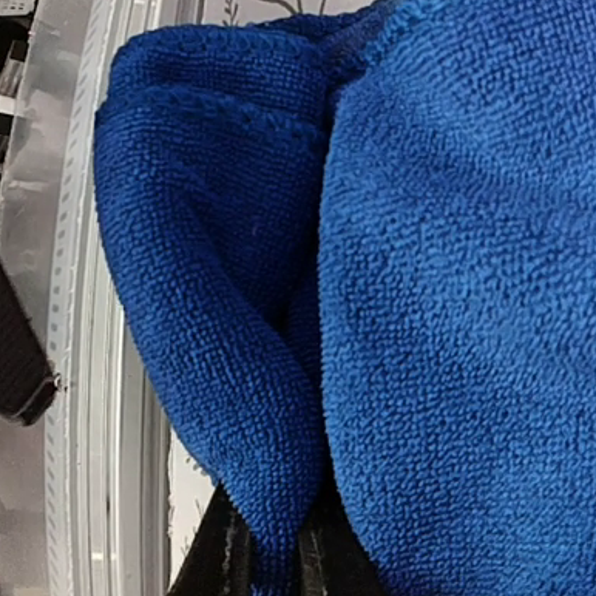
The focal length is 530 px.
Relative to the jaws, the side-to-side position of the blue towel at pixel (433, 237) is 22 mm right.
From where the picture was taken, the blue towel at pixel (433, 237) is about 73 mm away.
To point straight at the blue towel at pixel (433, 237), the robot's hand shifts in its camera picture up.
